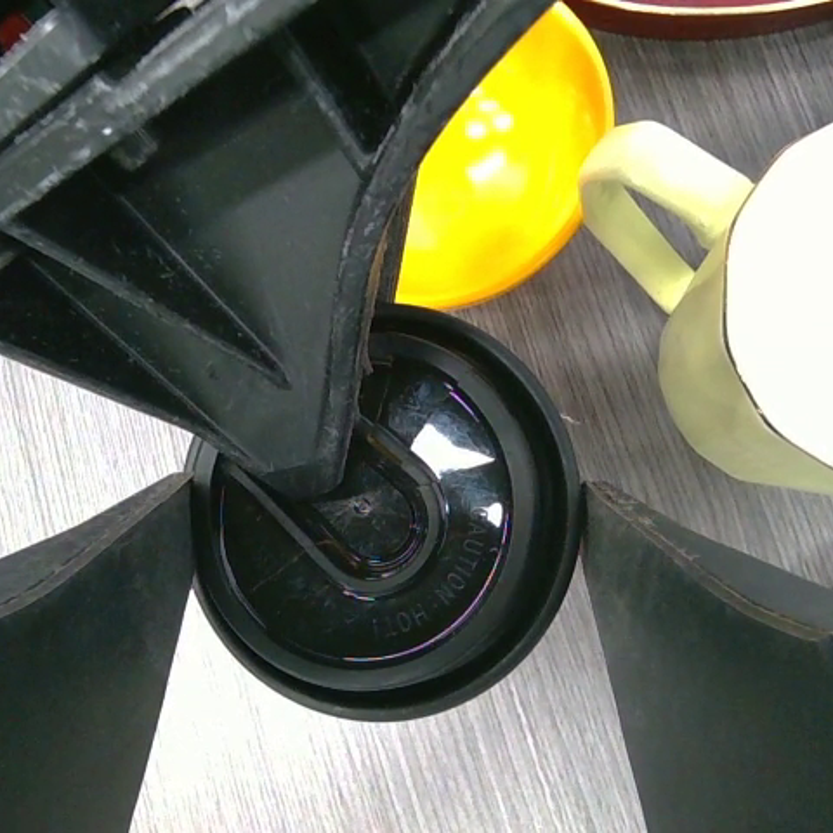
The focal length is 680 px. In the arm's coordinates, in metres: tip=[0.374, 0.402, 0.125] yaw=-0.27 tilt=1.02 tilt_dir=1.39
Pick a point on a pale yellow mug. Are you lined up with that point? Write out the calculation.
Pale yellow mug: at (806, 354)
Going straight down, the gripper lands at: (385, 497)
Offset right in the picture ≈ 0.085 m
Offset up in the picture ≈ 0.028 m
Picture right, in the arm's axes = (cos(yaw), sin(yaw)) = (cos(-0.27), sin(-0.27)) = (0.964, -0.267)
Picture up, in the arm's axes = (-sin(yaw), cos(yaw)) = (0.267, 0.964)
Move = offset right × picture right + offset up × picture up = 0.085 × (0.964, -0.267) + 0.028 × (0.267, 0.964) = (0.089, 0.004) m
Goal = tip + move = (0.374, 0.402) + (0.089, 0.004) = (0.463, 0.406) m
Distance to move = √(0.089² + 0.004²) = 0.089 m
Lined up (within 0.02 m)? 0.089 ≥ 0.02, so no
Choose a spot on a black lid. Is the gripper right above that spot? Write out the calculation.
Black lid: at (382, 597)
Going straight down, the gripper lands at: (385, 497)
Offset right in the picture ≈ 0.001 m
Offset up in the picture ≈ -0.020 m
Picture right, in the arm's axes = (cos(yaw), sin(yaw)) = (cos(-0.27), sin(-0.27)) = (0.964, -0.267)
Picture up, in the arm's axes = (-sin(yaw), cos(yaw)) = (0.267, 0.964)
Move = offset right × picture right + offset up × picture up = 0.001 × (0.964, -0.267) + (-0.020) × (0.267, 0.964) = (-0.004, -0.020) m
Goal = tip + move = (0.374, 0.402) + (-0.004, -0.020) = (0.370, 0.382) m
Distance to move = √((-0.004)² + (-0.020)²) = 0.02040 m
Lined up (within 0.02 m)? 0.02040 ≥ 0.02, so no
